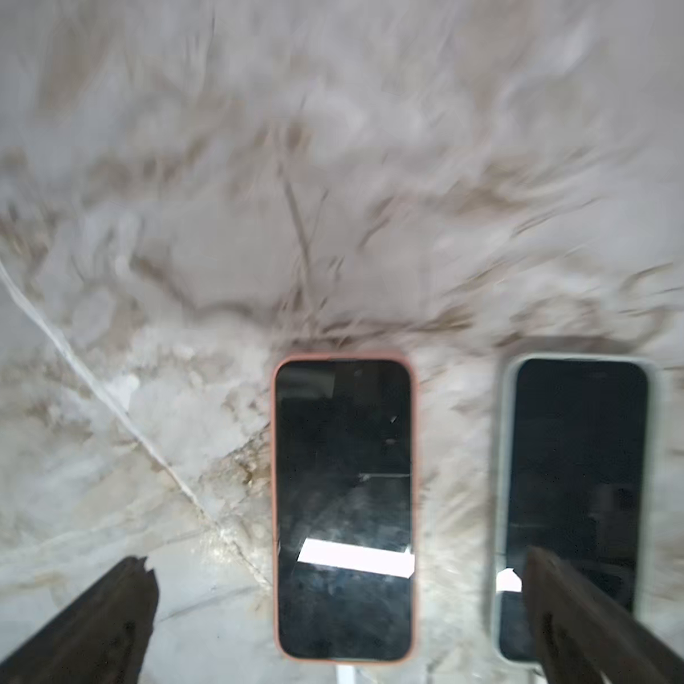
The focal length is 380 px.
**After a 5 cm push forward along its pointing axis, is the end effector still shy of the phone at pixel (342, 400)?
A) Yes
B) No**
A

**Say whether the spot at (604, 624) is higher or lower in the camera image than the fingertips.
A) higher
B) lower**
B

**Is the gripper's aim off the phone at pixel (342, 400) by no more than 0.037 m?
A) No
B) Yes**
B

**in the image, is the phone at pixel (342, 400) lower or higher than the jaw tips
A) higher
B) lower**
A

